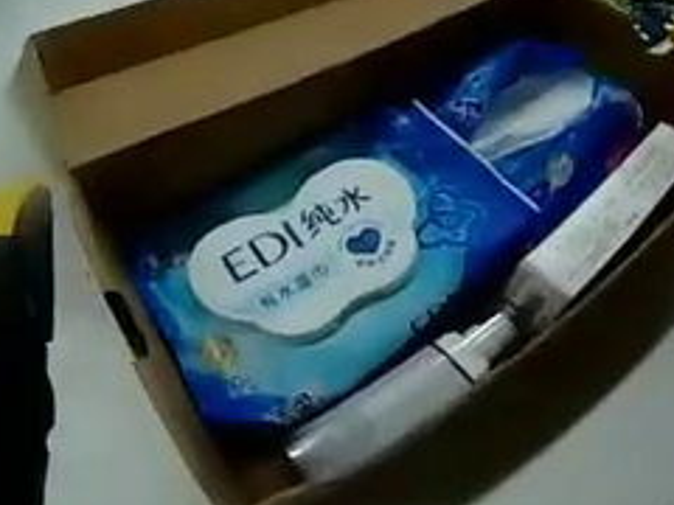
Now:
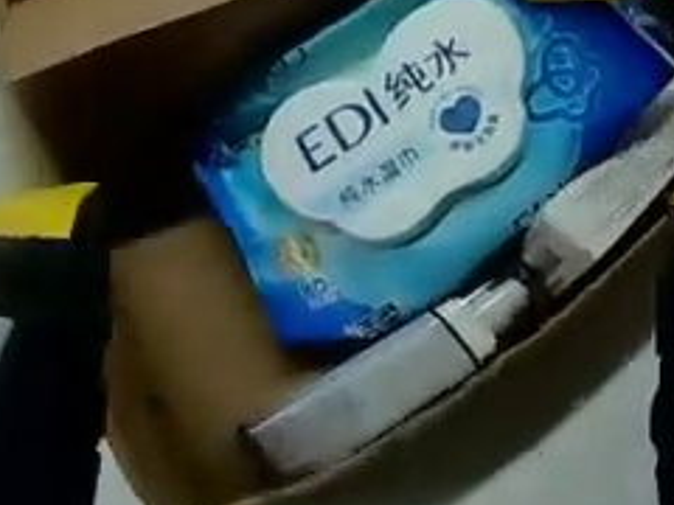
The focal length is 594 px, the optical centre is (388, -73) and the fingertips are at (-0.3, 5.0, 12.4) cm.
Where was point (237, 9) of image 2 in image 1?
[262, 105]
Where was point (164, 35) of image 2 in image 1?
[195, 128]
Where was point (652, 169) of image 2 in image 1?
[619, 223]
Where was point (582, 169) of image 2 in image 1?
[558, 225]
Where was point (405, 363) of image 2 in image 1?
[410, 386]
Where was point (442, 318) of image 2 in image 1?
[441, 350]
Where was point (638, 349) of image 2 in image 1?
[624, 375]
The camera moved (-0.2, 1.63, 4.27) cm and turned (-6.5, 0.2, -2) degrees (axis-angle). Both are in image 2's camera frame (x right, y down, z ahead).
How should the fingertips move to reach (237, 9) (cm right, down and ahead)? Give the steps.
Match in image 1: (262, 105)
Lens distortion: too large to triangulate
Estimated depth ~ 21.5 cm
Right of the camera ~ -5.6 cm
Down from the camera ~ 3.1 cm
Offset = (right, down, depth) - fingertips = (-5.6, 3.1, 21.5) - (-0.3, 5.0, 12.4) = (-5.3, -1.9, 9.1) cm
Between the fingers? no
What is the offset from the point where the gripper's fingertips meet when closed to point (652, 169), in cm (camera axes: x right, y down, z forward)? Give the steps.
Match in image 1: (619, 223)
Lens distortion: large, but it mostly cancels out here
Corrected for the turn = (619, 223) rotated by (6.5, -0.2, 2) degrees = (597, 150)
Parallax in x = 597 - 652 = -55 px
Pixels from centre = 597 - 388 = 209 px
Depth = (focal length * move right - pixels from centre * move ahead) / parallax = (594 * (-0.2) - 209 * 4.27) / (-55) = (-118.8 - 892.43) / (-55) = -1011.23 / (-55) = 18.4 cm
Right of the camera ~ 9.4 cm
Down from the camera ~ 8.6 cm
Offset = (right, down, depth) - fingertips = (9.4, 8.6, 18.4) - (-0.3, 5.0, 12.4) = (9.7, 3.6, 6.0) cm
Between the fingers? no
